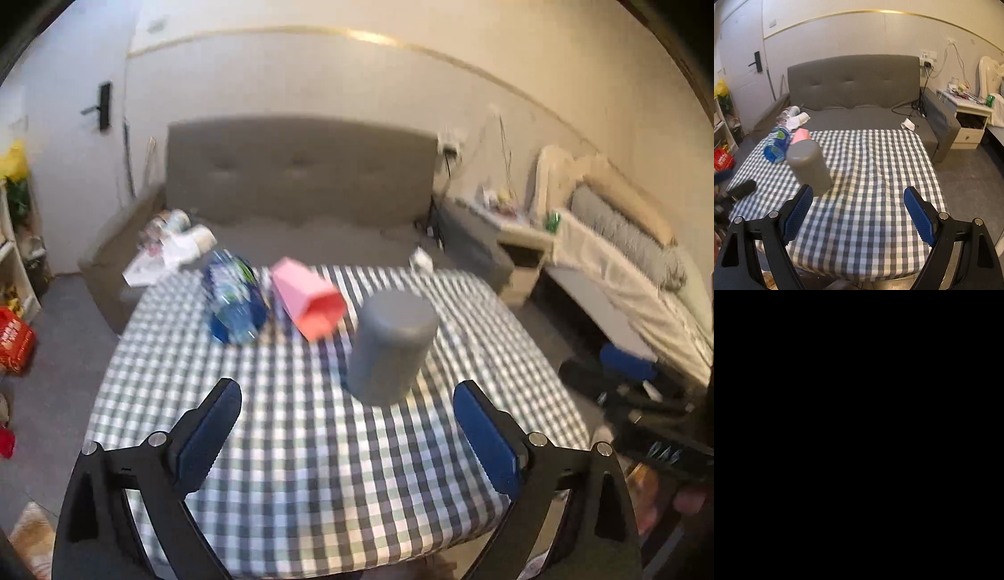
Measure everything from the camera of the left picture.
Operator: Out of the grey cup @ <389, 347> and the blue plastic bottle @ <235, 301>, which one is the farther away?
Robot: The blue plastic bottle.
Operator: How broad is the grey cup @ <389, 347>?
Robot: ~6.3 cm.
Operator: What's the 3D distance the blue plastic bottle @ <235, 301> to the grey cup @ <389, 347>?
Robot: ~15.7 cm.
Operator: Give me the depth of the checkered tablecloth @ <313, 469>.
Robot: ~20.0 cm.
